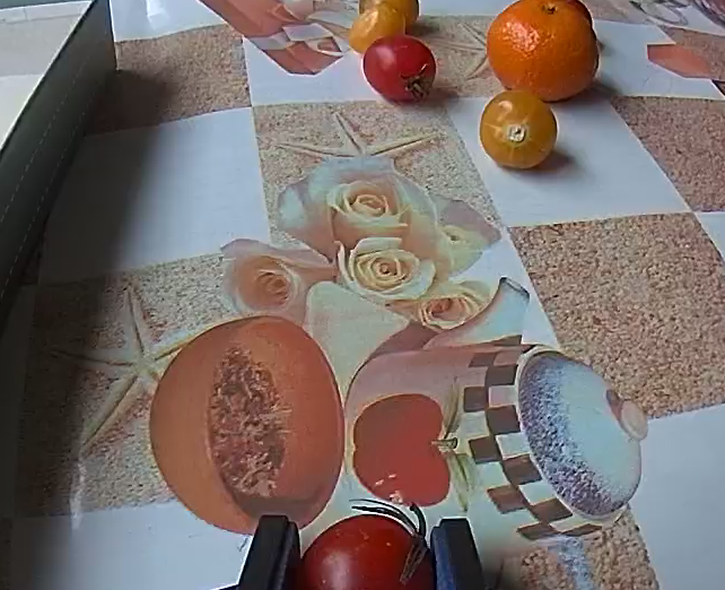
For the spot at [181, 98] versus the spot at [635, 445], closer to the camera is the spot at [635, 445].
Given the spot at [78, 74] and the spot at [137, 541], the farther one from the lens is the spot at [78, 74].
The real-world distance between the spot at [460, 458] and the spot at [228, 579] is approximately 5 centimetres.
The range offset of the spot at [460, 458] beyond the spot at [228, 579] is 2 centimetres.
Along the camera's viewing axis, the spot at [41, 395] is 15 centimetres out.
